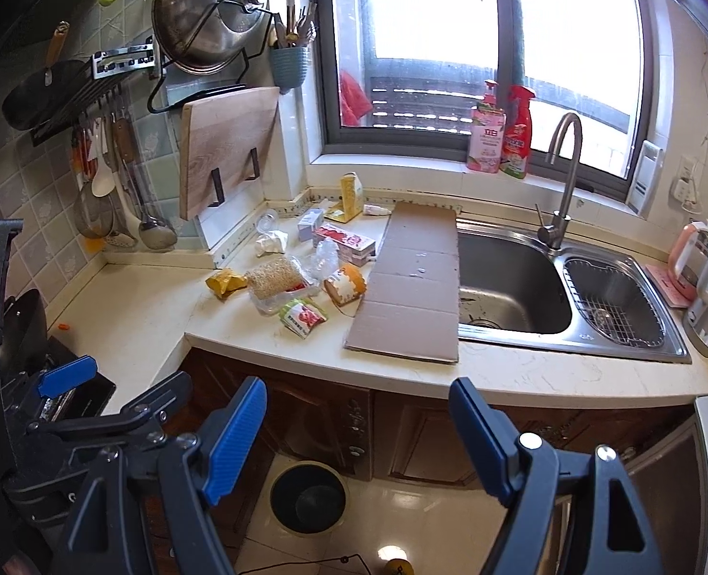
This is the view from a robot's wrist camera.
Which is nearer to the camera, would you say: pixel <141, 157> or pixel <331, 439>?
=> Pixel <141, 157>
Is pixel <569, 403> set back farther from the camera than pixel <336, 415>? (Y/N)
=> N
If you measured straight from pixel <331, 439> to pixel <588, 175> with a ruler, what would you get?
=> 1.094 meters
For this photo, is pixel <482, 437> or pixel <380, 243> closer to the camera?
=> Pixel <482, 437>
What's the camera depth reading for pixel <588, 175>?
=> 0.672 meters
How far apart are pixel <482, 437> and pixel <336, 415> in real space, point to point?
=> 0.483 meters
